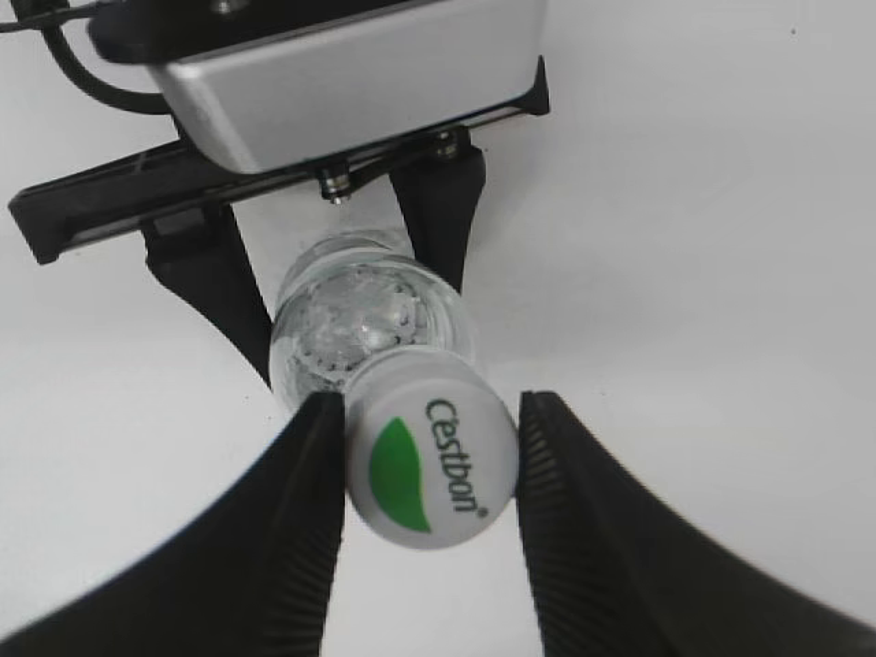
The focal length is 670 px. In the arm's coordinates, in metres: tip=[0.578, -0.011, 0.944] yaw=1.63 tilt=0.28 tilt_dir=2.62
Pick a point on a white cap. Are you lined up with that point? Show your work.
White cap: pixel (433, 452)
Spot straight below the gripper: (434, 443)
Error right in the picture ≈ -0.003 m
Error up in the picture ≈ 0.002 m
Picture right, in the arm's axes = (cos(yaw), sin(yaw)) = (cos(1.63), sin(1.63)) = (-0.059, 0.998)
Picture up, in the arm's axes = (-sin(yaw), cos(yaw)) = (-0.998, -0.059)
Move = error right × picture right + error up × picture up = -0.003 × (-0.059, 0.998) + 0.002 × (-0.998, -0.059) = (-0.002, -0.003) m
Target = tip + move = (0.578, -0.011) + (-0.002, -0.003) = (0.576, -0.014) m
Distance to move = √((-0.002)² + (-0.003)²) = 0.004 m
Lined up (within 0.02 m)? 0.004 < 0.02, so yes
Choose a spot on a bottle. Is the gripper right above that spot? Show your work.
Bottle: pixel (372, 329)
Spot straight below the gripper: (434, 443)
Error right in the picture ≈ -0.006 m
Error up in the picture ≈ 0.009 m
Picture right, in the arm's axes = (cos(yaw), sin(yaw)) = (cos(1.63), sin(1.63)) = (-0.059, 0.998)
Picture up, in the arm's axes = (-sin(yaw), cos(yaw)) = (-0.998, -0.059)
Move = error right × picture right + error up × picture up = -0.006 × (-0.059, 0.998) + 0.009 × (-0.998, -0.059) = (-0.009, -0.007) m
Target = tip + move = (0.578, -0.011) + (-0.009, -0.007) = (0.569, -0.018) m
Distance to move = √((-0.009)² + (-0.007)²) = 0.011 m
Lined up (within 0.02 m)? 0.011 < 0.02, so yes
